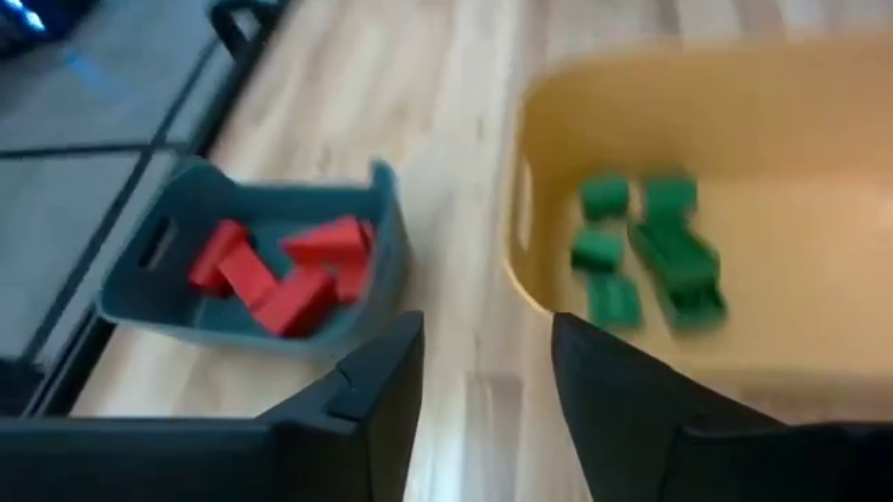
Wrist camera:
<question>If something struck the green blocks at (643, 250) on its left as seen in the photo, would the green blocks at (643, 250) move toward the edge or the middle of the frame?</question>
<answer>the edge</answer>
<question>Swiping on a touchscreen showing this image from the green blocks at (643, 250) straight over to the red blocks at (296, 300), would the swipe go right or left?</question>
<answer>left</answer>
